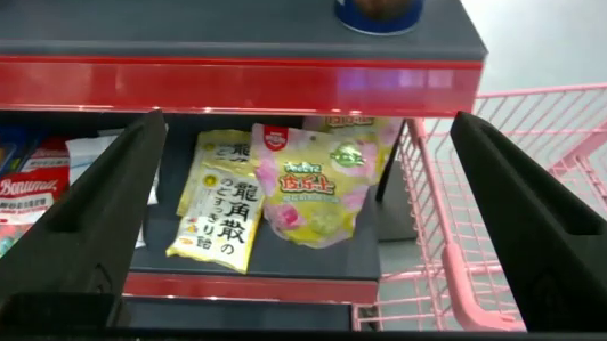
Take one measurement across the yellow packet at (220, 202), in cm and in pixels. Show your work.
Real size ~ 15.7 cm
Edge pixels: (206, 261), (228, 170)
Size in pixels = sqrt((228 - 206)**2 + (261 - 170)**2) = 94 px
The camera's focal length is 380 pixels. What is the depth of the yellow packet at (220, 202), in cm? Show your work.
Depth = focal length * real size / size in pixels = 380 * 15.7 / 94 = 63.5 cm
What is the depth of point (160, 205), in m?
0.651
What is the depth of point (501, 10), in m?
2.063
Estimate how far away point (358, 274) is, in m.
0.566
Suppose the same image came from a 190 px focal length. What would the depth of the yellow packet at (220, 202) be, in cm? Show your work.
Depth = focal length * real size / size in pixels = 190 * 15.7 / 94 = 31.7 cm
